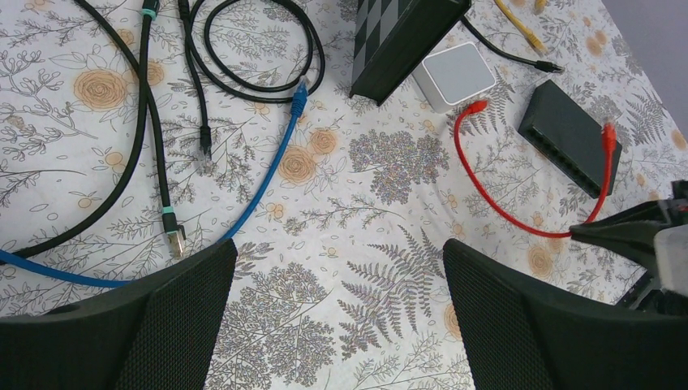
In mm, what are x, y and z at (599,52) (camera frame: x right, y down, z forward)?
(456, -263, 621)

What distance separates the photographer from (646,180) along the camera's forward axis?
568mm

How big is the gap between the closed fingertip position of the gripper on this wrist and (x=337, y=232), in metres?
0.198

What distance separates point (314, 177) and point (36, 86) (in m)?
0.244

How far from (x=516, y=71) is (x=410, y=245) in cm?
33.8

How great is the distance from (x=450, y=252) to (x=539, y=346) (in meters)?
0.063

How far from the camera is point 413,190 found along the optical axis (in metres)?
0.394

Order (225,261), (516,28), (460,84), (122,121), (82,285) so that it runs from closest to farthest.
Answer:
(225,261) < (82,285) < (122,121) < (460,84) < (516,28)

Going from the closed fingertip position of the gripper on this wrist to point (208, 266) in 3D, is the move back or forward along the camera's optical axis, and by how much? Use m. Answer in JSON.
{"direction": "back", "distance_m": 0.032}

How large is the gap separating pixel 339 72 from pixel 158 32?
187mm

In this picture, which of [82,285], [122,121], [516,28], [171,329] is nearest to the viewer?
[171,329]

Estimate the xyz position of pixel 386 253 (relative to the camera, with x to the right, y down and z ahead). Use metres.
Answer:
(0.042, 0.057, 0.360)

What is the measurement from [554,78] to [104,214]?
628mm

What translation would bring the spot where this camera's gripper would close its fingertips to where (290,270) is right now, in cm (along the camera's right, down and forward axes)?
(-4.8, 4.7, 17.2)

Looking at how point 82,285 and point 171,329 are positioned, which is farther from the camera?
point 82,285

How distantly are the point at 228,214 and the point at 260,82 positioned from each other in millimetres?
143

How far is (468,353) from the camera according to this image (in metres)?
0.119

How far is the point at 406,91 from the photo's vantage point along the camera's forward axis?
0.429 metres

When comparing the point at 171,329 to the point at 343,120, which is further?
the point at 343,120

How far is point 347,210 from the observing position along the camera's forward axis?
14.09 inches

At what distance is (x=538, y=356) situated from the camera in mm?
77

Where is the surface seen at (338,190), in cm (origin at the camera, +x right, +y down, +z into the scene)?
(-0.7, -0.8, 36.0)

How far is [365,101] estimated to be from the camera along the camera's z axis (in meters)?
0.402

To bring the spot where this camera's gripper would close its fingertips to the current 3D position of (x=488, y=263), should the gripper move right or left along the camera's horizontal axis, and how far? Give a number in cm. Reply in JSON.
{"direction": "right", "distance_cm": 4.7}

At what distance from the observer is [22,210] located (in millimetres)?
259

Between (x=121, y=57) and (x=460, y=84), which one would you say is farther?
(x=460, y=84)

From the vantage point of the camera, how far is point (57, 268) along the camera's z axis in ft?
0.844
